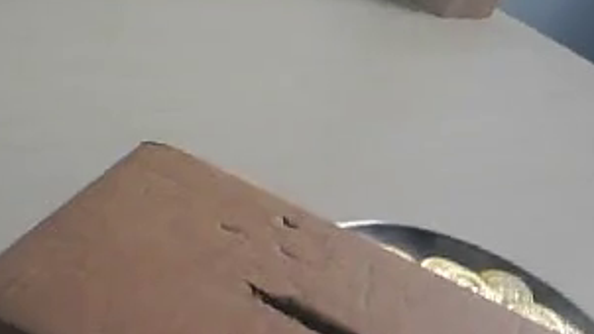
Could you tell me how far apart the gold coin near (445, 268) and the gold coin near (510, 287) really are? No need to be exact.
38 millimetres
